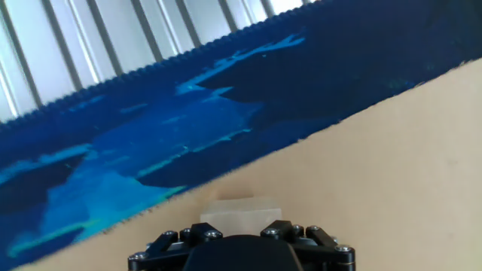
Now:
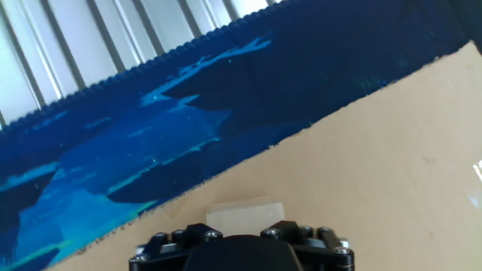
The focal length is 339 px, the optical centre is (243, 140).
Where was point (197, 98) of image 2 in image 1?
[231, 90]
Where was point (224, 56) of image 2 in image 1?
[259, 51]
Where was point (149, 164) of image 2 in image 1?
[180, 151]
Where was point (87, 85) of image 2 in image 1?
[125, 71]
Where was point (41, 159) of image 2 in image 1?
[75, 140]
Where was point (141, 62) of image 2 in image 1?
[179, 52]
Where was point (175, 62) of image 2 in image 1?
[211, 55]
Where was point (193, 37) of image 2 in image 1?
[230, 31]
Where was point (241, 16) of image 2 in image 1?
[276, 13]
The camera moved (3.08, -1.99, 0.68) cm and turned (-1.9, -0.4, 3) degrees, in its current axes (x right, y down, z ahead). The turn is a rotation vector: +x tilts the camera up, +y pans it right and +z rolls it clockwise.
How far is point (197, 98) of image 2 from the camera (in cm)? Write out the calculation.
Same point in image 1: (231, 90)
Lens distortion: small
With the camera's turn undone = (231, 90) rotated by (1.9, 0.4, -3) degrees = (230, 79)
Parallax in x = 230 - 197 = 33 px
Pixels from centre = 230 - 243 = -13 px
Depth = (focal length * move right - pixels from centre * move ahead) / parallax = (339 * 3.08 - (-13) * 0.68) / 33 = (1044.12 - (-8.84)) / 33 = 1052.96 / 33 = 31.9 cm
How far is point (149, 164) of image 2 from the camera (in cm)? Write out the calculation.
Same point in image 1: (180, 151)
Lens distortion: small
With the camera's turn undone = (180, 151) rotated by (1.9, 0.4, -3) degrees = (183, 143)
Parallax in x = 183 - 149 = 34 px
Pixels from centre = 183 - 243 = -60 px
Depth = (focal length * move right - pixels from centre * move ahead) / parallax = (339 * 3.08 - (-60) * 0.68) / 34 = (1044.12 - (-40.8)) / 34 = 1084.92 / 34 = 31.9 cm
